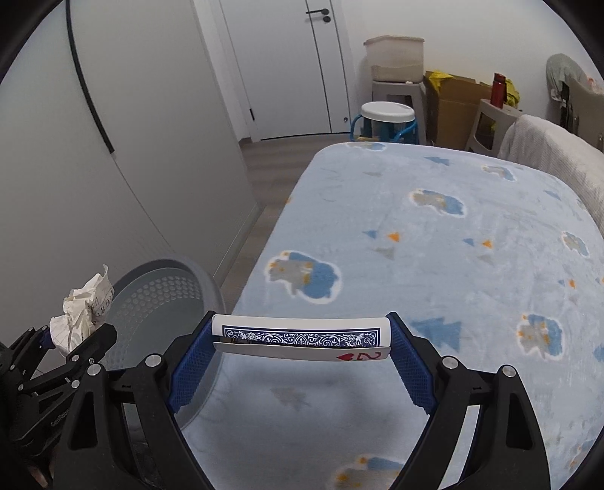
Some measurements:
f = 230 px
Is point <452, 106> at less than 180 centimetres from the camera? Answer yes or no. yes
Kindly provide the distance between point <410, 246> and point <452, 106>. Use centimeters. Tell me briefly. 128.5 centimetres or so.
Which sits closer to the camera, point <343, 213> or point <190, 375>, in this frame? Answer in a sentence. Point <190, 375> is closer to the camera.
Compare point <167, 293> with point <390, 273>: which one is closer to the camera? Tell me briefly. Point <390, 273>, I think.
How far is point <322, 171> to point <190, 375>? Use centimeters. Tell me briefly. About 38.6 centimetres.
quick check: point <410, 246> or point <322, 171> closer to cam? Answer in a sentence. I'd say point <410, 246>.
